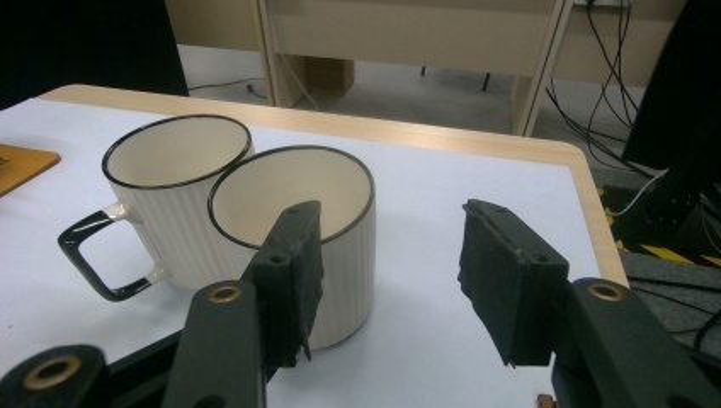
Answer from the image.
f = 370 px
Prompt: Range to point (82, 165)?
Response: 15.4 inches

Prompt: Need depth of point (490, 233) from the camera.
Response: 3.3 inches

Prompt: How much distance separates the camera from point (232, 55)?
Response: 104.9 inches

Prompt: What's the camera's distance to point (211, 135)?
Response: 10.4 inches

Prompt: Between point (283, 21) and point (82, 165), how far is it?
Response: 56.9 inches

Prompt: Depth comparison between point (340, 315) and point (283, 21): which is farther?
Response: Point (283, 21)

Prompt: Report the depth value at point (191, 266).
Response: 9.2 inches

